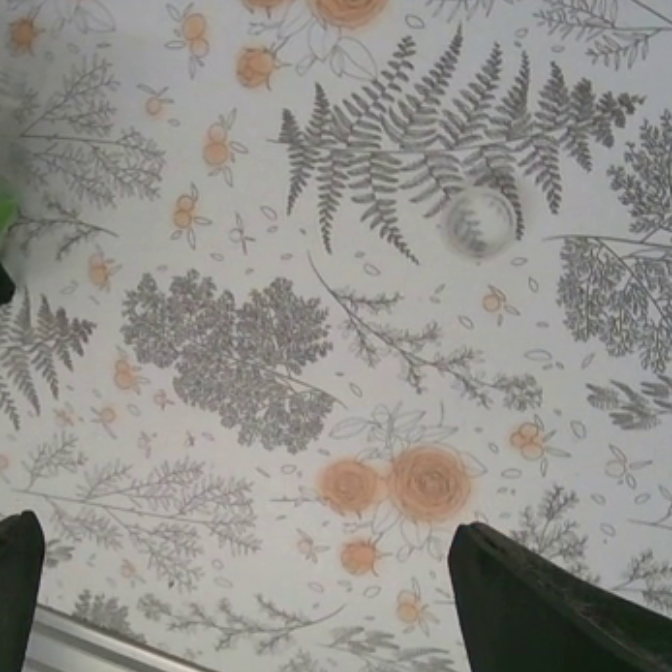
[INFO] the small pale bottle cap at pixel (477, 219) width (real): 3.1 cm
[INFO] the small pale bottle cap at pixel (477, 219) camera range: 34.5 cm
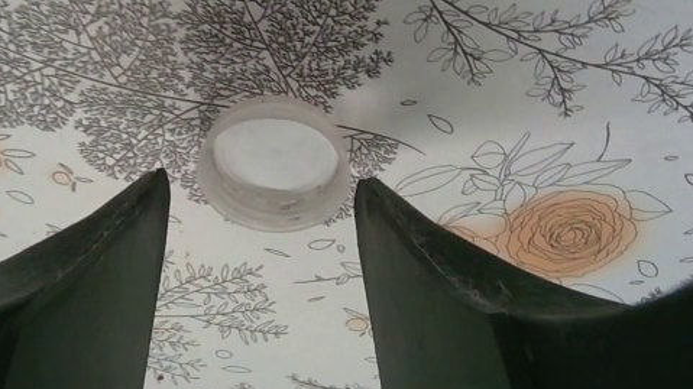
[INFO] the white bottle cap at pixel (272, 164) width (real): 4.3 cm
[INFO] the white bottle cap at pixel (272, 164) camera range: 15.9 cm
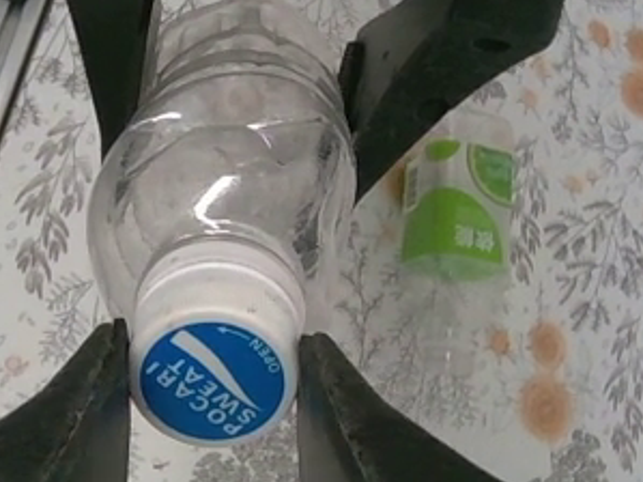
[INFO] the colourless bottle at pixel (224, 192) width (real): 5.6 cm
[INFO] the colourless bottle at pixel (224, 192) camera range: 16.6 cm
